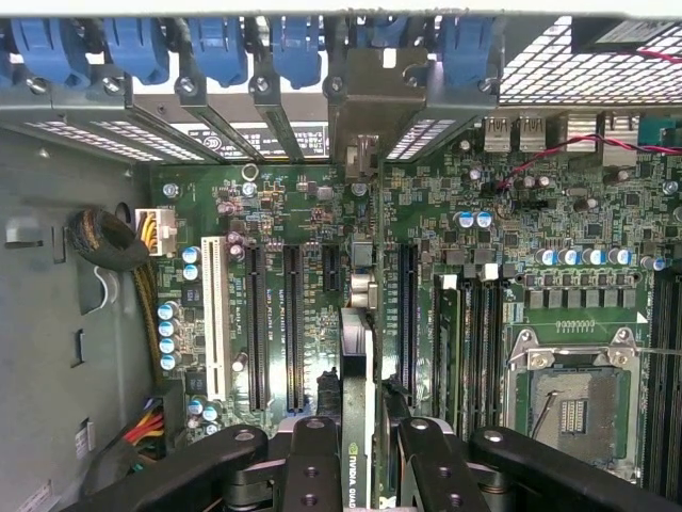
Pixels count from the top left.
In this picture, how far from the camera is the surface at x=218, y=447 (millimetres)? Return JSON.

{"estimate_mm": 93}

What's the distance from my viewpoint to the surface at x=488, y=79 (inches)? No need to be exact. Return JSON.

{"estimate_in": 4}

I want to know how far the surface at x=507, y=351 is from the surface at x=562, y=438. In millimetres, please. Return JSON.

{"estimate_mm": 61}

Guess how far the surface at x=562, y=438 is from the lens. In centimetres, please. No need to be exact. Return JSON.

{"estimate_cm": 24}

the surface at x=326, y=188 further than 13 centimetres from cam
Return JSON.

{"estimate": true}

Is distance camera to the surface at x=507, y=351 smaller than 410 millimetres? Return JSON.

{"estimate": true}

